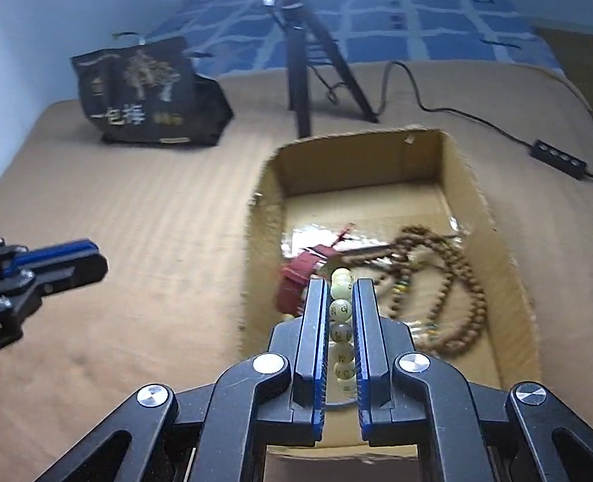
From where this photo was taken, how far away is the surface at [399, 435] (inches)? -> About 2.6 in.
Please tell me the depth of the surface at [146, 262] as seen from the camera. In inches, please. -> It's about 14.3 in away.
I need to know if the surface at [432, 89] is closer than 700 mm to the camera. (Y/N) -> Y
